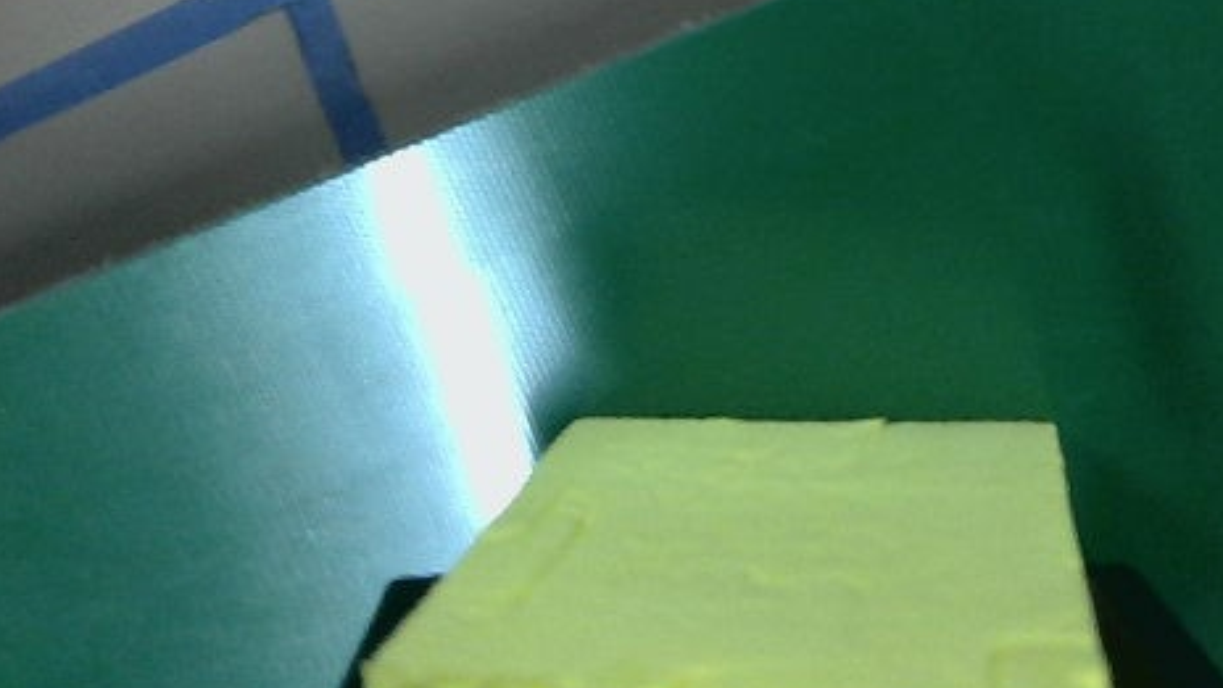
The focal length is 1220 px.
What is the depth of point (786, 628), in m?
0.112
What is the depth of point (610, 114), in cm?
15.5
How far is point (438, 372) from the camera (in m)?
0.167
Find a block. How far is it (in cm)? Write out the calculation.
Location: (715, 610)
Endpoints: (415, 612), (1089, 612)
Span in the image = 1089 - 415 = 674 px
True span ~ 6.4 cm
Depth = focal length * true span / span in the image = 1220 * 6.4 / 674 = 11.6 cm
